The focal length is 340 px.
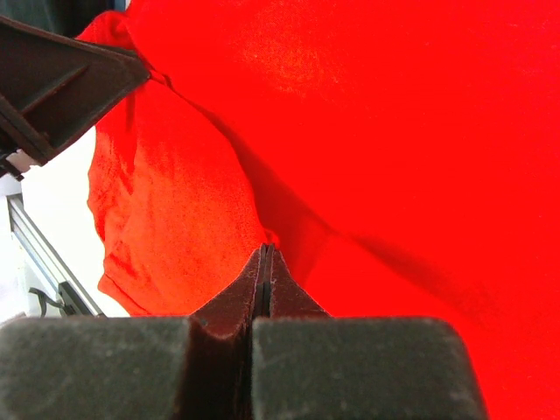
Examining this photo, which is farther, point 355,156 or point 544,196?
point 355,156

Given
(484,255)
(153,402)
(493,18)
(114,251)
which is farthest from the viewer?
(114,251)

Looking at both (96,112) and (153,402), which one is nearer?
(153,402)

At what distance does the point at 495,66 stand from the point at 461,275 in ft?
0.26

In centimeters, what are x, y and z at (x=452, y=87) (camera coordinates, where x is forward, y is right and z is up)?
(12.3, 6.2, 4.5)

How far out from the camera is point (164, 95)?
0.688 ft

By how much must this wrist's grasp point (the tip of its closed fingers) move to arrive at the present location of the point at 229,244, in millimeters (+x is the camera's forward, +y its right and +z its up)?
(56, -25, 0)

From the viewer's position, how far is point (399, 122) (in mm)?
138

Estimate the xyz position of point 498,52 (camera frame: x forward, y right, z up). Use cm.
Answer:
(11.2, 7.2, 5.3)

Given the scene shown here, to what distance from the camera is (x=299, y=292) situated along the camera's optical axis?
3.77 inches

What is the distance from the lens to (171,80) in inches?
8.14

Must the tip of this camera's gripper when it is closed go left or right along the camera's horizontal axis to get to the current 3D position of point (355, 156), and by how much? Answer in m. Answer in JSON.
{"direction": "right", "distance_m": 0.039}

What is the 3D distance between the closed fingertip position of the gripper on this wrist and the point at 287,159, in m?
0.06

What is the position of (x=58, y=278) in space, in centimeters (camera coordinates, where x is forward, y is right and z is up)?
(48.8, -32.2, -9.6)

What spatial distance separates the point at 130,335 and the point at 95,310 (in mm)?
462

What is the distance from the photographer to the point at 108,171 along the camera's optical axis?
27.3cm

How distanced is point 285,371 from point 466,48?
129 millimetres

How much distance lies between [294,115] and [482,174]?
0.09 meters

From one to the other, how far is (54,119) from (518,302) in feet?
0.74

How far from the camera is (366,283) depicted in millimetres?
166

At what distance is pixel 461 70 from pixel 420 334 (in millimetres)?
118

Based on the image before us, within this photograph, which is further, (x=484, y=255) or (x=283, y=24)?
(x=283, y=24)

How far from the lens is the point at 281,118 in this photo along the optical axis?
0.571ft

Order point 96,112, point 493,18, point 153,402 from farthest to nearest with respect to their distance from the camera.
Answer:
point 96,112 > point 493,18 > point 153,402

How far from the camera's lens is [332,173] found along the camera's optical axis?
0.536ft

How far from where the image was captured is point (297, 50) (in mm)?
158

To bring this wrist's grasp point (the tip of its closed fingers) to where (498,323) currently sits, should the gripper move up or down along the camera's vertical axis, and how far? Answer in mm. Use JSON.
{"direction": "down", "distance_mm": 24}
